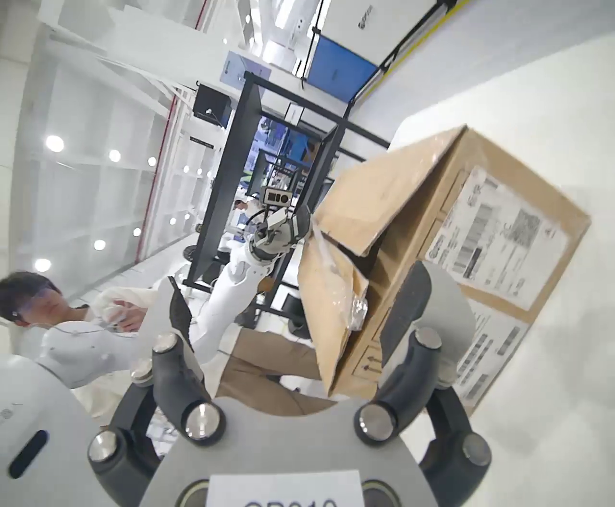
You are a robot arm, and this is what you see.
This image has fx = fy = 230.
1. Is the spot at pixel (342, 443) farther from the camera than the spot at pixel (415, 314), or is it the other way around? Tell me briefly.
The more distant is the spot at pixel (415, 314).
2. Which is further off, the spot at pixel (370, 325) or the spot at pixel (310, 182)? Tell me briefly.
The more distant is the spot at pixel (310, 182).
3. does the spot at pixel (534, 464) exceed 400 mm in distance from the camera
nope
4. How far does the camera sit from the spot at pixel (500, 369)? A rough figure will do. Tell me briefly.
I'd estimate 216 mm.
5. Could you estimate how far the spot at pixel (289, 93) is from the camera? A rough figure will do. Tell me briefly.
Roughly 751 mm from the viewpoint.
